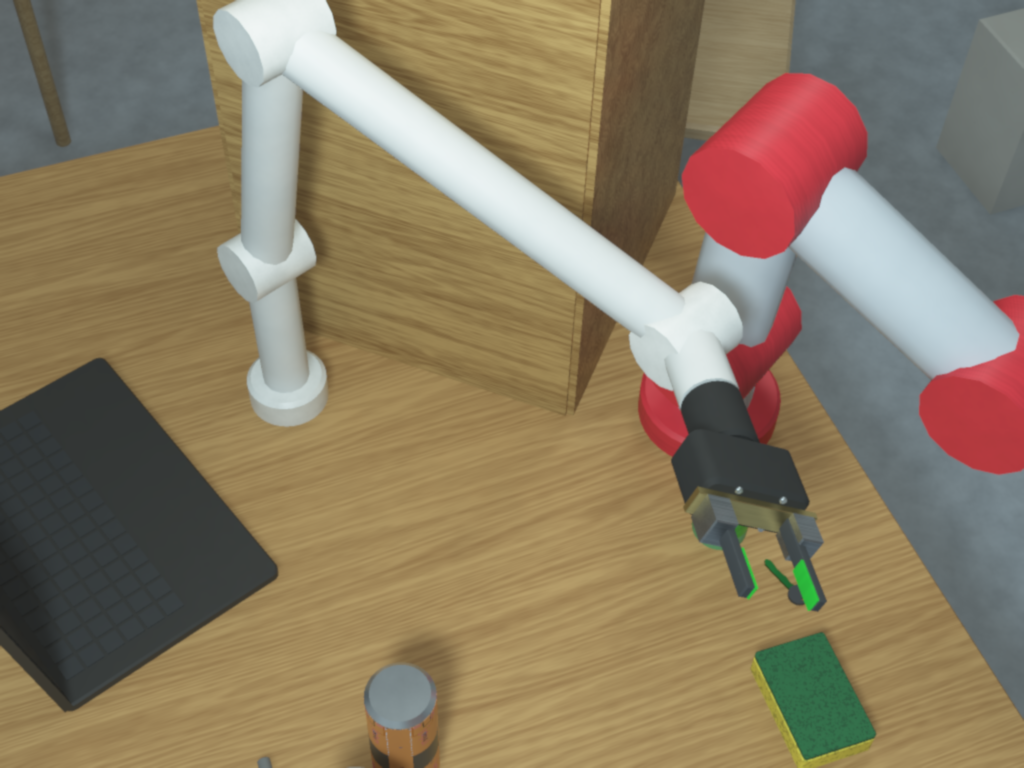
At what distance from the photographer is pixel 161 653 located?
122.1 cm

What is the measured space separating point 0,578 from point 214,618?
18.8cm

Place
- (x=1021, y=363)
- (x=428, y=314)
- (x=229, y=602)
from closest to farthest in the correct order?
(x=1021, y=363), (x=229, y=602), (x=428, y=314)

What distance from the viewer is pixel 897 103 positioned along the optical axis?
2825 millimetres

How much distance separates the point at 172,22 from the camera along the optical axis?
2.929 m

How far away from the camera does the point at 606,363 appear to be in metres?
1.426

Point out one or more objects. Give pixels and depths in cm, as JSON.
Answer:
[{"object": "can", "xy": [402, 717], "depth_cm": 105.0}, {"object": "sponge", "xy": [812, 701], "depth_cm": 117.9}]

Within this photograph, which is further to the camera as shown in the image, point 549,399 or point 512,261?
point 549,399

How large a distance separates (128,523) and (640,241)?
55.7 cm

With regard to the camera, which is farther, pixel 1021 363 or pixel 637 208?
pixel 637 208

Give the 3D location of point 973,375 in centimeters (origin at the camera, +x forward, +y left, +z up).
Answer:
(112.9, -35.6, 0.7)

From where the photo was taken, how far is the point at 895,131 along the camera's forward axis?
2776mm

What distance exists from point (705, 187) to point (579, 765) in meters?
0.468

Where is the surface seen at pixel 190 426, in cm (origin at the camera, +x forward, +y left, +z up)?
(136.9, 30.1, -4.0)

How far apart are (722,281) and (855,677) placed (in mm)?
350

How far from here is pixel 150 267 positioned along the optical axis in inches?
58.68

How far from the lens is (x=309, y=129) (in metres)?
1.218

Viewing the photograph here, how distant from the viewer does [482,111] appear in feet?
3.701
